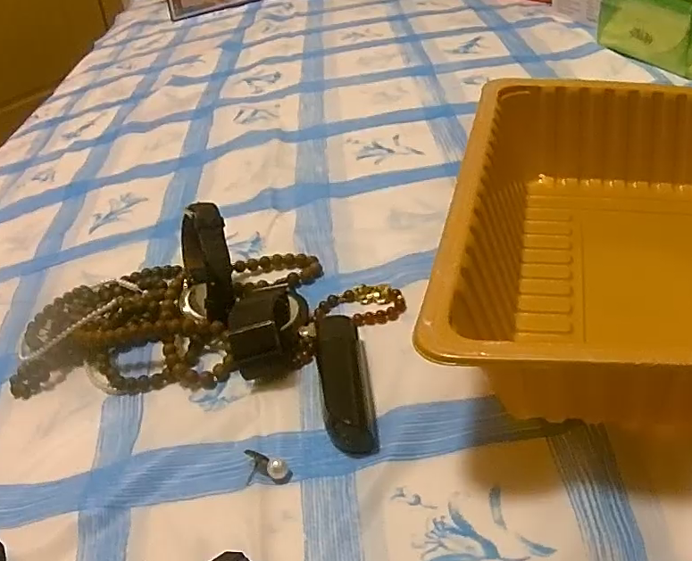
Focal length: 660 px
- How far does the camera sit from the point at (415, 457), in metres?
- 0.277 metres.
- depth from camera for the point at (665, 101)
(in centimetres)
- 39.2 centimetres.
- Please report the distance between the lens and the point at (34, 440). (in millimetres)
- 333 millimetres.
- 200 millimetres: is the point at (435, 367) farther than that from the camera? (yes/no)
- Yes.
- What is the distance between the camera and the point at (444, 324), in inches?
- 9.6 inches.
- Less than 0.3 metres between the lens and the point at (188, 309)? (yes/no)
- No.
